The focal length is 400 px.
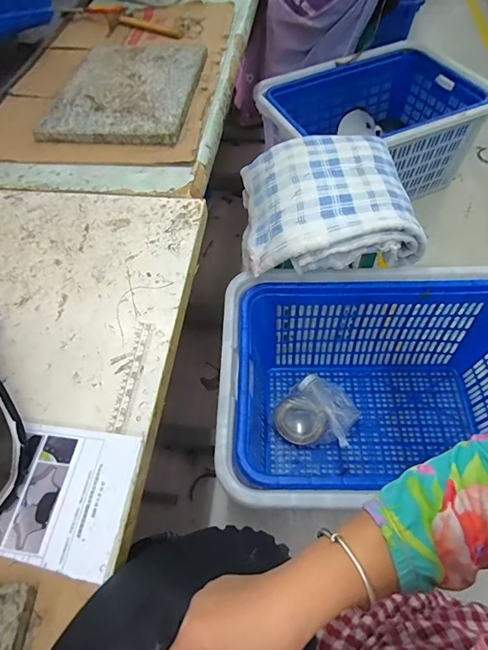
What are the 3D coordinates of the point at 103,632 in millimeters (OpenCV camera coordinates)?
(-131, 286, 375)

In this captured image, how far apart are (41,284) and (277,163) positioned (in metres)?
0.748

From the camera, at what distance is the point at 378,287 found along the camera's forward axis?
3.528 ft

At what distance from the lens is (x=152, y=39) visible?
106.4 centimetres

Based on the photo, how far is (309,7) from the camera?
156.4cm

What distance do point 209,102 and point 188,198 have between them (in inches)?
12.58

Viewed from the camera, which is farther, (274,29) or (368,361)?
(274,29)

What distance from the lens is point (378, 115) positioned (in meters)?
1.890

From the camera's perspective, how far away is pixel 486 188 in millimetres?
1713

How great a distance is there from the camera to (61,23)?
1159 millimetres

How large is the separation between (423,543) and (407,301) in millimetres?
878

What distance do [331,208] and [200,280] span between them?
0.594m

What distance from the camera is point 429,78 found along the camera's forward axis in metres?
1.676

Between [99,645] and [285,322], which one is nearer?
[99,645]

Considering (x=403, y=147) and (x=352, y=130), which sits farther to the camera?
(x=352, y=130)

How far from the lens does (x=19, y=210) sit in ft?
2.402

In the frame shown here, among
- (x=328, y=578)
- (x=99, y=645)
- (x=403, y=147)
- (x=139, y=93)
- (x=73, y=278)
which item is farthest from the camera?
(x=403, y=147)

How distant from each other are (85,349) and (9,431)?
0.141m

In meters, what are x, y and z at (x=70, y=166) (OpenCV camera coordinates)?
(-0.344, -0.314, 0.799)

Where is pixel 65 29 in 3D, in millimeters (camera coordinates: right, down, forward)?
(-506, -839, 1145)

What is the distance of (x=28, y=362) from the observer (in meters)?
0.555

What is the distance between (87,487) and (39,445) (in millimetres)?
86

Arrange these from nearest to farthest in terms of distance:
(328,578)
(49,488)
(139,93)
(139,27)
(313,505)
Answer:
1. (328,578)
2. (49,488)
3. (313,505)
4. (139,93)
5. (139,27)
